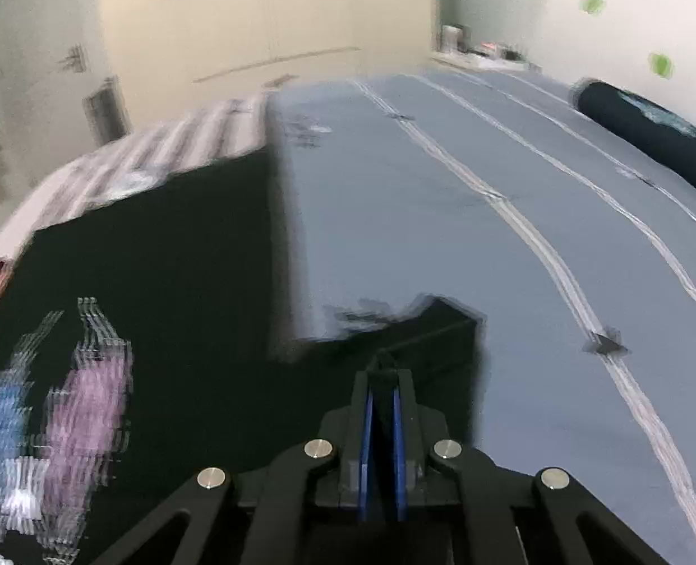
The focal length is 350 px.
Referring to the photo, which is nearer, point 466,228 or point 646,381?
point 646,381

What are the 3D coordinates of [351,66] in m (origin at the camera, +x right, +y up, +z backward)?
(-0.005, 0.970, -1.345)

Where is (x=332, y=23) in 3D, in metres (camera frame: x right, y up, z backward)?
(-0.096, 1.112, -1.193)

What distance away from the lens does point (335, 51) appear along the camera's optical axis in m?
1.285

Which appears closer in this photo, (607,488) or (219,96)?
(607,488)

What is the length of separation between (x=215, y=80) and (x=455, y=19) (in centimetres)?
123.1

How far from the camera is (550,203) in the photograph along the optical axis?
1.193 ft

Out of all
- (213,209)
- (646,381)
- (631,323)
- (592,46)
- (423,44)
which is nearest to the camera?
(646,381)

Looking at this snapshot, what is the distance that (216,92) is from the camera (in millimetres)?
1302

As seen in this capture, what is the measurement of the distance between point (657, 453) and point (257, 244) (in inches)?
15.98

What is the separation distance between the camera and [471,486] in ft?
0.198

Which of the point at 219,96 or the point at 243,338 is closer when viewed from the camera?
the point at 243,338

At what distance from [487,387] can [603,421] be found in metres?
0.092

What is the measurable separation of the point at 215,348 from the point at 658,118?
2.882ft

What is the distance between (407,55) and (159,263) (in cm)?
150.0

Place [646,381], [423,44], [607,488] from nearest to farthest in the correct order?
[607,488] → [646,381] → [423,44]

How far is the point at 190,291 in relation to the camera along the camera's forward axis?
0.316m

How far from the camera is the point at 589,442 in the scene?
17.2 centimetres

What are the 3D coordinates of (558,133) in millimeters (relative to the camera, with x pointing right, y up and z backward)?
(399, 296, -537)

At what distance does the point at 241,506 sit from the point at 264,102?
94.7 centimetres

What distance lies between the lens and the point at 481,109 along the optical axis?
635 mm

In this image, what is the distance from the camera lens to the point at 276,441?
0.203 meters

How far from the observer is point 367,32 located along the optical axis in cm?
124.5
